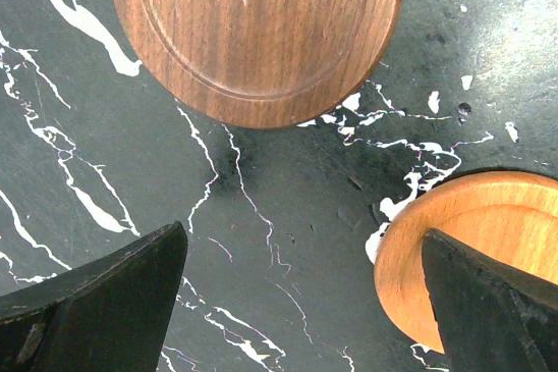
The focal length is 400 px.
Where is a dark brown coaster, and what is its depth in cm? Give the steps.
Pixel: (255, 20)
Opposite edges: (125, 33), (391, 33)
Span in the image = 391 - 125 = 266 px
Physical span ≈ 8.4 cm
Distance from the camera = focal length * physical span / span in the image = 400 * 8.4 / 266 = 12.6 cm
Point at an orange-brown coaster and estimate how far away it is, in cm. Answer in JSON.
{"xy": [497, 245], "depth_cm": 14.5}
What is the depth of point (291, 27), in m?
0.122
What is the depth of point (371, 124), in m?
0.140
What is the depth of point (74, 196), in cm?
17.2
